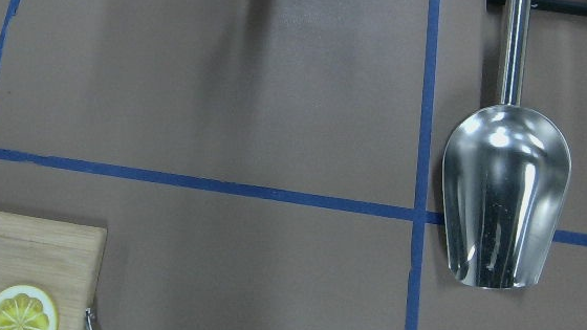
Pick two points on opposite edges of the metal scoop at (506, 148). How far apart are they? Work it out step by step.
True span ≈ 23.1 cm
Edges: (506, 3), (506, 288)
Apparent span = 288 − 3 = 285 px
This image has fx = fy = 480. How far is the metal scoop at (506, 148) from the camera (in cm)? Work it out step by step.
Depth = focal length × true span ÷ apparent span = 480 × 23.1 ÷ 285 = 38.9 cm
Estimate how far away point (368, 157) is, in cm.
42.4
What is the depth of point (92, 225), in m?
0.418
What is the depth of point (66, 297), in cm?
38.9
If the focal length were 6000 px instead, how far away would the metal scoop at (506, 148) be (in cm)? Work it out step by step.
Depth = focal length × true span ÷ apparent span = 6000 × 23.1 ÷ 285 = 486.3 cm
